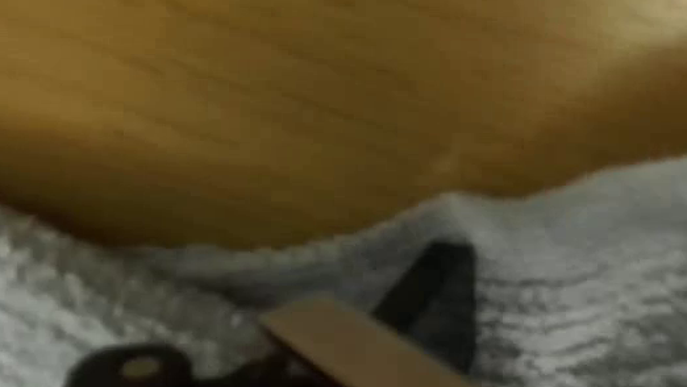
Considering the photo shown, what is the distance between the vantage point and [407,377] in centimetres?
11.2

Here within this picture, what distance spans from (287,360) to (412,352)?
15 mm

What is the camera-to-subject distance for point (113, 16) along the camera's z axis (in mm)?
155

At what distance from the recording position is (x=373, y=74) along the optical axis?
0.511 ft

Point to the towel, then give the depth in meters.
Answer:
(671, 291), 0.147 meters

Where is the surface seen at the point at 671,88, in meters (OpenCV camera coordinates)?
(0.054, -0.017, 0.153)

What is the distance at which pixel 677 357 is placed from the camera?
0.491ft

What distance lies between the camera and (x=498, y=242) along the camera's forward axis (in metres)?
0.151

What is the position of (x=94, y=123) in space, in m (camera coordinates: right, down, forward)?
(-0.040, -0.012, 0.162)

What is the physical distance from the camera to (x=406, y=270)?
0.511 ft

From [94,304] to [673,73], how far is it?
0.323 feet

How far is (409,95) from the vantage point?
15.7 cm

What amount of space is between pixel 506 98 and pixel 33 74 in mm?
75

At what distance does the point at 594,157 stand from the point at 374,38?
4.2 centimetres

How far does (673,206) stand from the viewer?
0.473 ft
